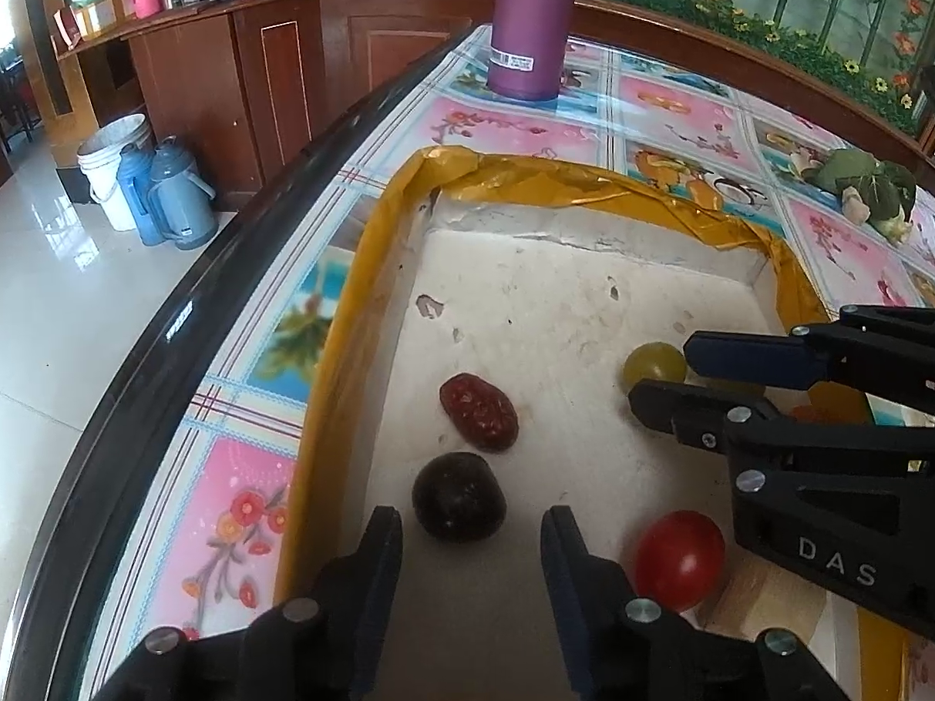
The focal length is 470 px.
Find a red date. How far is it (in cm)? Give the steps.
Position in the image: (478, 407)
Edge pixels: (454, 376), (508, 448)
Size in the image = √((508 - 454)² + (448 - 376)²) = 90 px
Actual size ≈ 2.9 cm
Distance from the camera = focal length × actual size / size in the image = 470 × 2.9 / 90 = 15.1 cm
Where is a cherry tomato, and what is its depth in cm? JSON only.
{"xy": [679, 557], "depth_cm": 11.9}
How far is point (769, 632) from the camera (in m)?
0.064
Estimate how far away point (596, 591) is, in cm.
8.4
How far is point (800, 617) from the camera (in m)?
0.099
